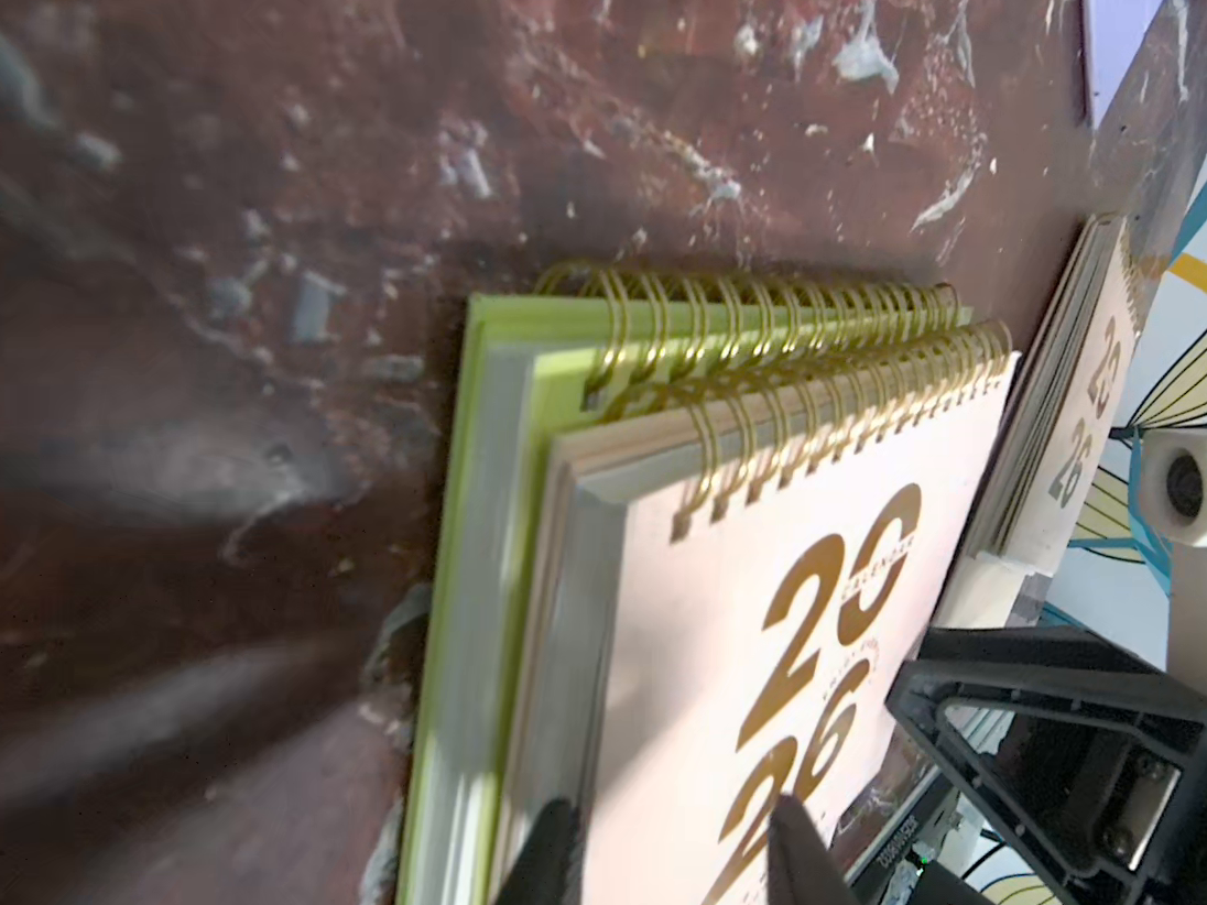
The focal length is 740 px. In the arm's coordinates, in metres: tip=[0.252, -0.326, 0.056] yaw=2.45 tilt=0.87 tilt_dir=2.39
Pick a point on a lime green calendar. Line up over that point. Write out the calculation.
Lime green calendar: pixel (442, 666)
Going straight down, the gripper lands at: (624, 785)
Gap right in the image ~ -0.010 m
Gap up in the image ~ 0.012 m
Image right, in the arm's axes = (cos(yaw), sin(yaw)) = (cos(2.45), sin(2.45)) = (-0.770, 0.638)
Image up, in the arm's axes = (-sin(yaw), cos(yaw)) = (-0.638, -0.770)
Move = gap right * image right + gap up * image up = -0.010 * (-0.770, 0.638) + 0.012 * (-0.638, -0.770) = (0.000, -0.016) m
New position = tip + move = (0.252, -0.326) + (0.000, -0.016) = (0.252, -0.342) m
Distance to move = sqrt(0.000**2 + (-0.016)**2) = 0.016 m
Lined up to begin with (within 0.02 m)? 0.016 < 0.02, so yes
